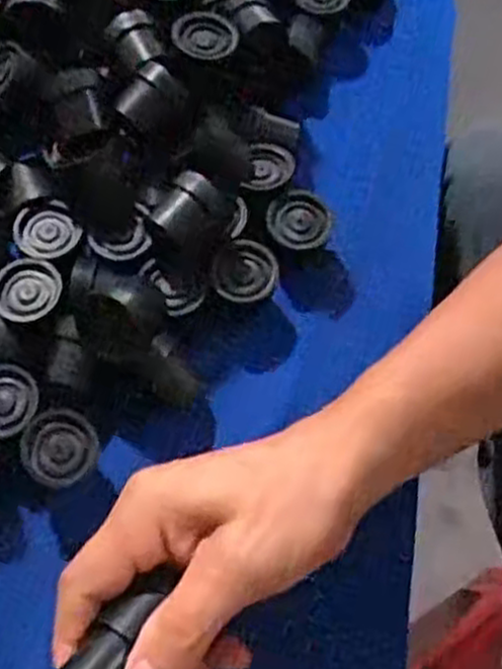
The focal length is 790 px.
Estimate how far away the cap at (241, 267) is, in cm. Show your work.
Edges: (212, 271), (279, 271)
Actual span ~ 3.5 cm
Apparent span = 279 - 212 = 67 px
Depth = focal length * actual span / apparent span = 790 * 3.5 / 67 = 41.3 cm
